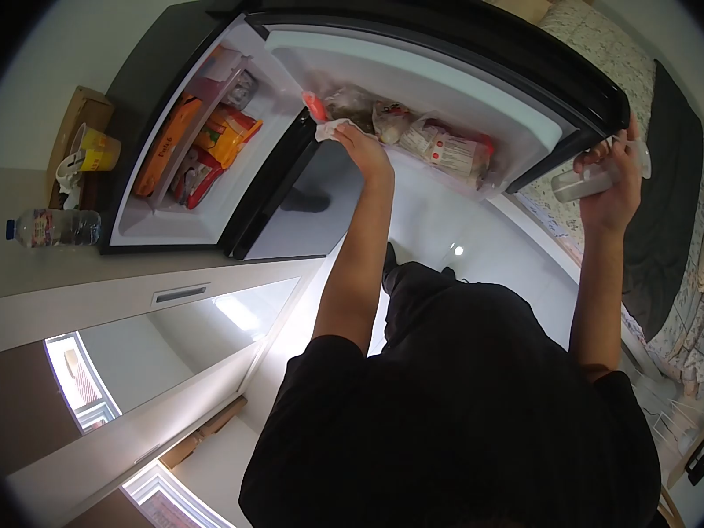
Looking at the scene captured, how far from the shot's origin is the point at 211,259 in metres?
0.703

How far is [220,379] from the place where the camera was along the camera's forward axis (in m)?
1.234

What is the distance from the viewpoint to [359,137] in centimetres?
42.6

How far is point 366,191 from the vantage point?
0.437 meters

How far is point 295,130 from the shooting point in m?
0.638

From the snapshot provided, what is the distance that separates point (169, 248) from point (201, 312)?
1387 millimetres

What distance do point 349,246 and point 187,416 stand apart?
1.297 meters

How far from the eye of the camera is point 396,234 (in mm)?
1392

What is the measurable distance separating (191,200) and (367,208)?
1.739 ft

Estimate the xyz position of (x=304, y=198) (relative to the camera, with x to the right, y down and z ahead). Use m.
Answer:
(-0.245, -0.334, 1.340)

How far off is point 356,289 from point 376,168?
200 mm

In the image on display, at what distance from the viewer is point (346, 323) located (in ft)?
1.244

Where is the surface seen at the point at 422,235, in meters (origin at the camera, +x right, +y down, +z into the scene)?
(0.368, -0.150, 1.388)

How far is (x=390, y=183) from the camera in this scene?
0.444m

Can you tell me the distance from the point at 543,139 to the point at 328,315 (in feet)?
1.193

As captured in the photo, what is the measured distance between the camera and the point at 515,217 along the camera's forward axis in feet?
3.596

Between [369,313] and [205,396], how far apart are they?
1.243 metres

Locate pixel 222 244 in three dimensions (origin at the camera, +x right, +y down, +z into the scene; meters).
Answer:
(-0.363, -0.056, 0.697)
